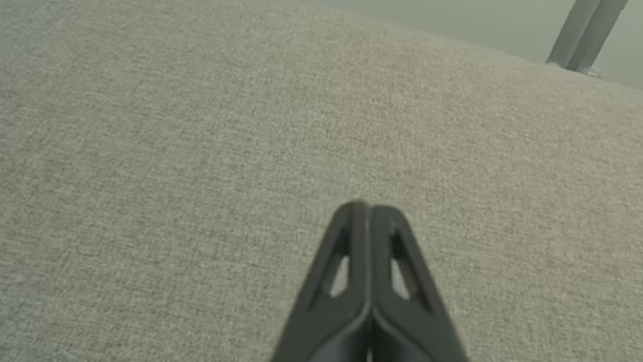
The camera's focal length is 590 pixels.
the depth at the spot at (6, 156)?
roughly 230 millimetres

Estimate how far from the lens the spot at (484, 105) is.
roughly 337 millimetres

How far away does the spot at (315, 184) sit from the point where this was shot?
roughly 251 millimetres

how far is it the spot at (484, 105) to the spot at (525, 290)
roughly 141 millimetres

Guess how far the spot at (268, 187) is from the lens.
roughly 245 millimetres

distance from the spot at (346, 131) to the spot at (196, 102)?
roughly 72 millimetres

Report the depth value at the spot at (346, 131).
roughly 286 millimetres

